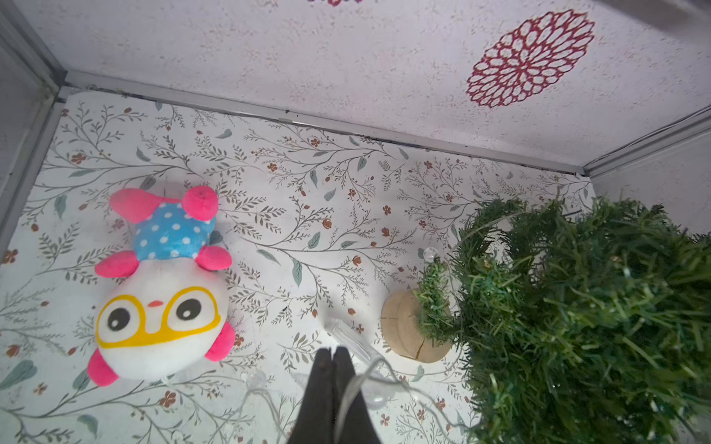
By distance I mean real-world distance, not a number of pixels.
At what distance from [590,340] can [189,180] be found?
0.454m

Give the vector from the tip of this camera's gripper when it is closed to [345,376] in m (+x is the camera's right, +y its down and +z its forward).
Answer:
(0.002, -0.006, -0.019)

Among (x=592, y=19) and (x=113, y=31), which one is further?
(x=113, y=31)

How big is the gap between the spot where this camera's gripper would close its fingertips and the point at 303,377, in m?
0.282

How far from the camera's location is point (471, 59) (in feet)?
1.298

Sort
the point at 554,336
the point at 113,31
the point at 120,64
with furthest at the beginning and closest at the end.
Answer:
the point at 120,64
the point at 113,31
the point at 554,336

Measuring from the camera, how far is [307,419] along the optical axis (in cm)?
6.3

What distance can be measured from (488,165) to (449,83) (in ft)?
0.669

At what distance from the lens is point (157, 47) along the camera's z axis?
15.37 inches

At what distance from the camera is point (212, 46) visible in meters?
0.391

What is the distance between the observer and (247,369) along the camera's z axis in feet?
1.046

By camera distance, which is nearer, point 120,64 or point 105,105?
point 105,105

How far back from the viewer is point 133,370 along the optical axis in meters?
0.240

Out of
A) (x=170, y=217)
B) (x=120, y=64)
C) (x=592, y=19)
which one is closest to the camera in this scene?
(x=170, y=217)

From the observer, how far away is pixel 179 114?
39.8 centimetres

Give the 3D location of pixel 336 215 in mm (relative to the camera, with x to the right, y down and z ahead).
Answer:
(-3, -7, 414)

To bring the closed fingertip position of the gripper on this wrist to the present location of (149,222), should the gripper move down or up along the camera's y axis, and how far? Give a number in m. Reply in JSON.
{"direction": "up", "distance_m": 0.048}

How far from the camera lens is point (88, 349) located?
285 mm

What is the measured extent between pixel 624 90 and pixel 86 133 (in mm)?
866

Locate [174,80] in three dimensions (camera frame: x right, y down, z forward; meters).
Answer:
(-0.265, -0.212, 0.405)

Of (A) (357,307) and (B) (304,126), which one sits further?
(B) (304,126)

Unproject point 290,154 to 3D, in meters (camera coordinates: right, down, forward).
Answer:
(-0.083, -0.105, 0.427)

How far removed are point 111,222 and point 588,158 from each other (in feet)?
3.152

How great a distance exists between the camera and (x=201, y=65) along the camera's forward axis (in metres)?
0.416

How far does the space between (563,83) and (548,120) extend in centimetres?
9.1

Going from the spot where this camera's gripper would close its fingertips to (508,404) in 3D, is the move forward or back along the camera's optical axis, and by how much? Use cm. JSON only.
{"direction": "forward", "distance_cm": 7.4}

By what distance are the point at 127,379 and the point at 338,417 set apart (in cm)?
35.2
